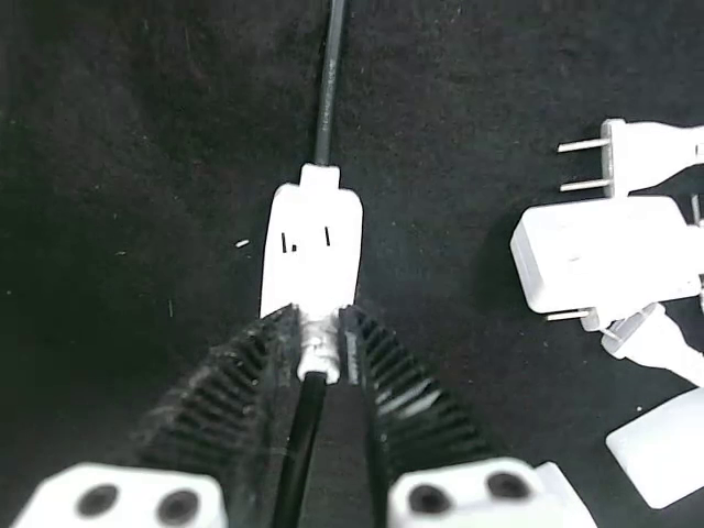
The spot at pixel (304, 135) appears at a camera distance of 6 inches.
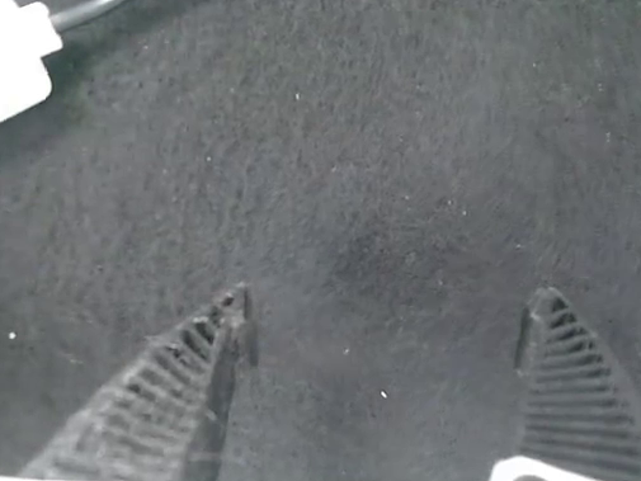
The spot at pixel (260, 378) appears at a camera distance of 6 inches.
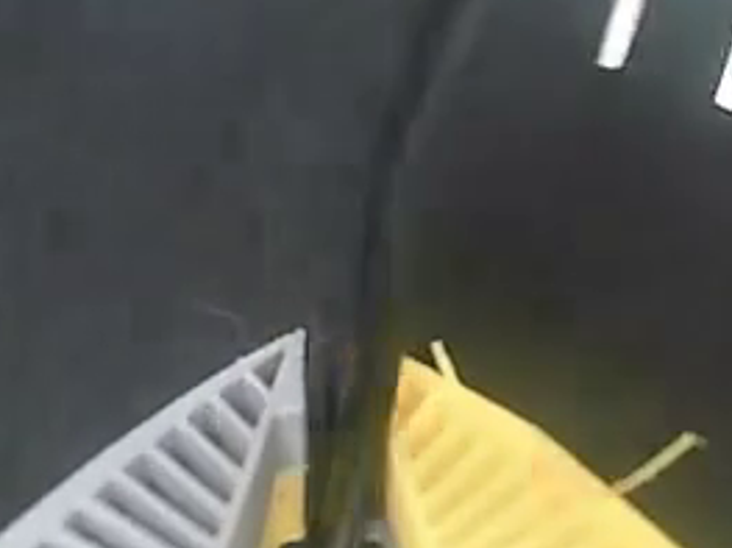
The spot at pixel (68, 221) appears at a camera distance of 5 inches.
